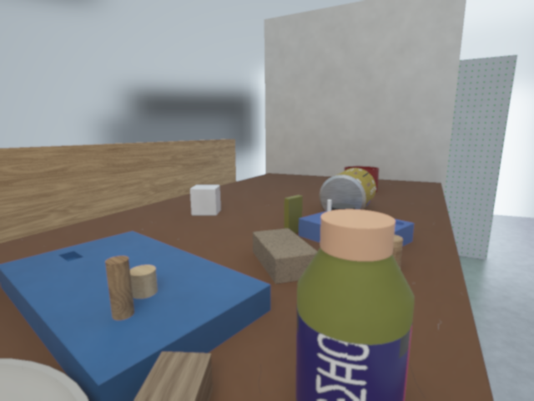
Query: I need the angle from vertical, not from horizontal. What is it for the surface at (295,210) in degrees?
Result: 0°
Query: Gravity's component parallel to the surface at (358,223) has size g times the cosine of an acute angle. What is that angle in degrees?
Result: 90°
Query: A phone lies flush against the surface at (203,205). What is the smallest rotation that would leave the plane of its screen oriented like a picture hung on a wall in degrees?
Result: 0°
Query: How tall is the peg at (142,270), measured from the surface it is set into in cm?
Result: 1.8 cm
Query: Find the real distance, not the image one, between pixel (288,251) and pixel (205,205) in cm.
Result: 26.5 cm
